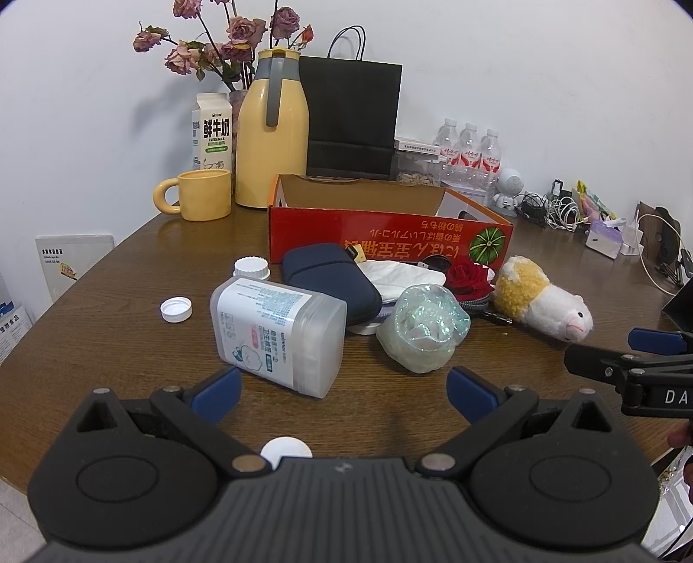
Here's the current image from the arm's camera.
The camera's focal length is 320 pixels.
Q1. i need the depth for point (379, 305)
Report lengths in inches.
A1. about 10.1in

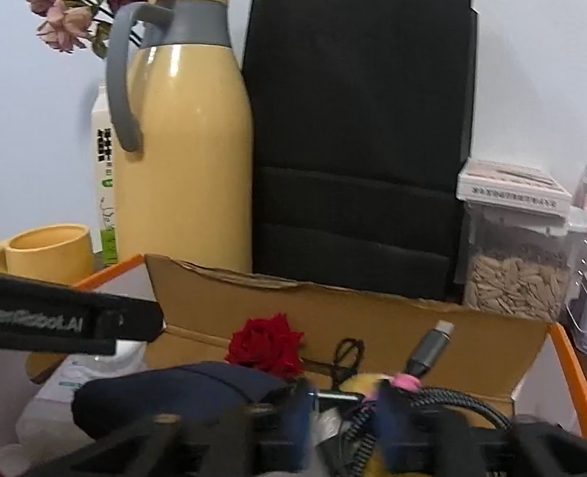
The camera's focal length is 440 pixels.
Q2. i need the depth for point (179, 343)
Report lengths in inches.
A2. about 14.0in

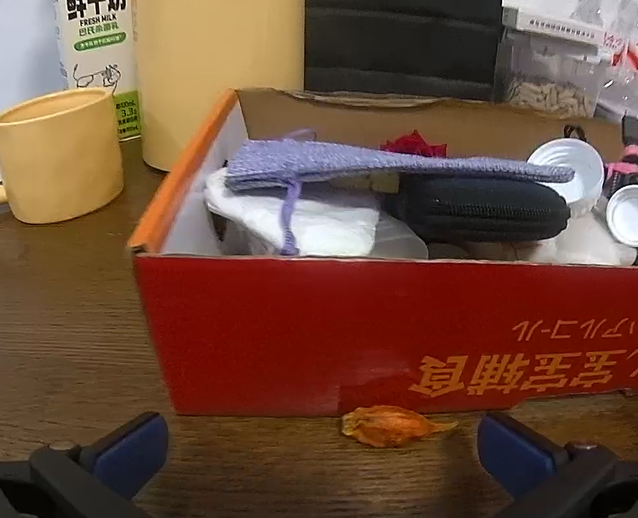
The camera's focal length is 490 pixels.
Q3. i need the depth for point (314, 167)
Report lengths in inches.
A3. about 7.1in

